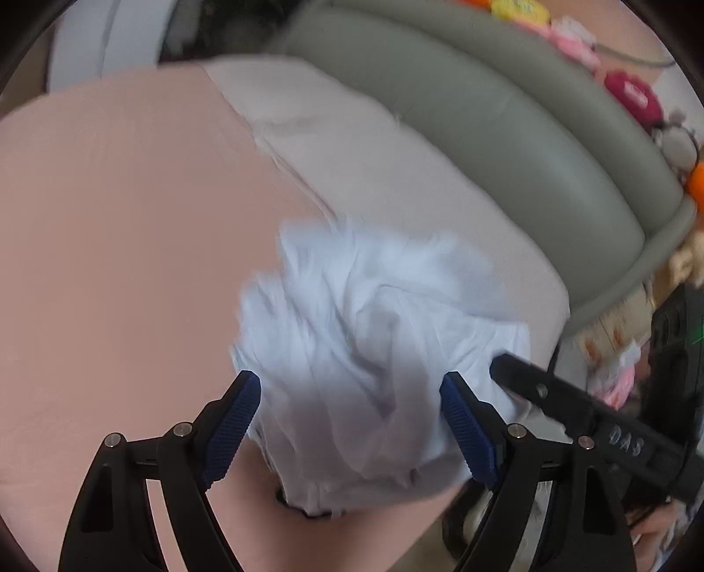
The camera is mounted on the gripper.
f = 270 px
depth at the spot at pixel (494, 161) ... 55 cm
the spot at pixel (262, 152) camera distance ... 43 cm
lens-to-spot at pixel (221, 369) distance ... 23 cm
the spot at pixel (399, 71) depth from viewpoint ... 60 cm
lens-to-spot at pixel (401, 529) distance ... 20 cm
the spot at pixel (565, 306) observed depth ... 48 cm
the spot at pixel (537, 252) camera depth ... 53 cm
